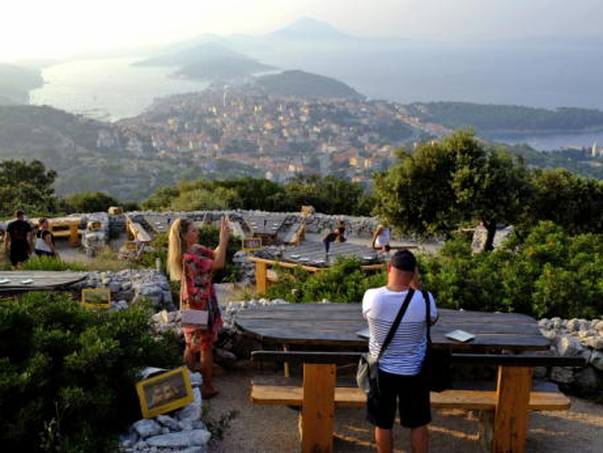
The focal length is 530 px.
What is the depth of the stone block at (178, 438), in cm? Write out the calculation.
Edges: (146, 443), (210, 436)
Physical size ≈ 37.0 cm
Size in the image = √((210 − 146)² + (443 − 436)²) = 64 px
Depth = focal length × physical size ÷ size in the image = 530 × 37.0 ÷ 64 = 306.4 cm
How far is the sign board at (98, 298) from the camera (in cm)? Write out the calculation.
Edges: (81, 298), (111, 298)
Physical size ≈ 33.7 cm
Size in the image = 111 − 81 = 30 px
Depth = focal length × physical size ÷ size in the image = 530 × 33.7 ÷ 30 = 595.4 cm
